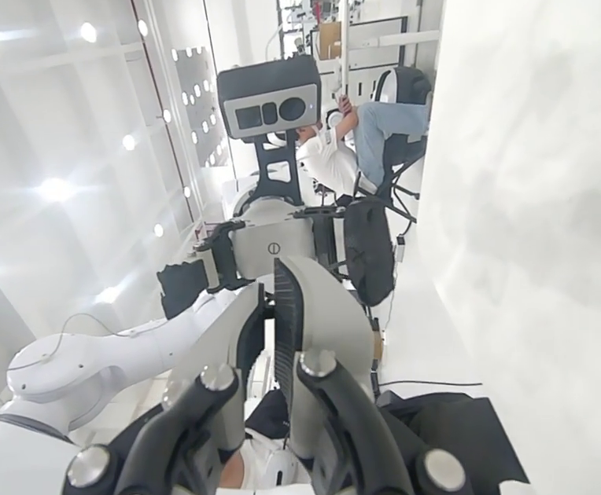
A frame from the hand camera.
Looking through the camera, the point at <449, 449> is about 78.3 cm away.
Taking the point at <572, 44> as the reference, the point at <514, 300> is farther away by 5.1 cm.
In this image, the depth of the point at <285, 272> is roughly 11.1 cm.
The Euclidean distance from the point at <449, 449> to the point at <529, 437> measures 63.8 cm.
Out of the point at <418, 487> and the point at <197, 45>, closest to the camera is the point at <418, 487>.
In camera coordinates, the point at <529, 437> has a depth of 25.9 cm.
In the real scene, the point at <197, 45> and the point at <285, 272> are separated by 669.7 cm, point to point.
